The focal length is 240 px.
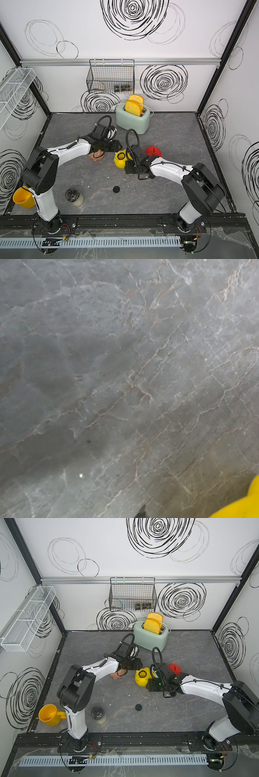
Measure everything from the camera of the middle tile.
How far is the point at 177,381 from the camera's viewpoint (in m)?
0.171

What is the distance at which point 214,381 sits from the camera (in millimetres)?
176

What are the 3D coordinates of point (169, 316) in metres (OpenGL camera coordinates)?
(0.029, 0.048, -0.174)

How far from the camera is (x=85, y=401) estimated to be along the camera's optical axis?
16.2 centimetres

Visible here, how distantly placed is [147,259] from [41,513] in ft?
0.527

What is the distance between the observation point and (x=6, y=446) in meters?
0.156

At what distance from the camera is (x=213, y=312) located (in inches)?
7.07

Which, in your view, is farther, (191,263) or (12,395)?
(191,263)

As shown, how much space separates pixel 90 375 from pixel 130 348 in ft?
0.096

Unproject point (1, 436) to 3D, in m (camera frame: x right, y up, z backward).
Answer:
(-0.063, -0.023, -0.156)

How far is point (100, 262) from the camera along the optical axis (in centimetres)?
17.0

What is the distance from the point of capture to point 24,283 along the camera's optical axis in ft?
0.534

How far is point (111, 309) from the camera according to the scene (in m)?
0.168

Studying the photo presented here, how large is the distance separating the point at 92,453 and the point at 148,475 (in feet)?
0.121

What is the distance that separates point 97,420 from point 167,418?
44 millimetres

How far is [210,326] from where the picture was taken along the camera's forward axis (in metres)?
0.178

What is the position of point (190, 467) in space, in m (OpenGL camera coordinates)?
(0.043, -0.052, -0.168)

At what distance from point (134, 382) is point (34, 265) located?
84 mm

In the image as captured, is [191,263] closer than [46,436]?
No

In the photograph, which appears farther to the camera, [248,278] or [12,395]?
[248,278]

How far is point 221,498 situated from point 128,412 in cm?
9.0
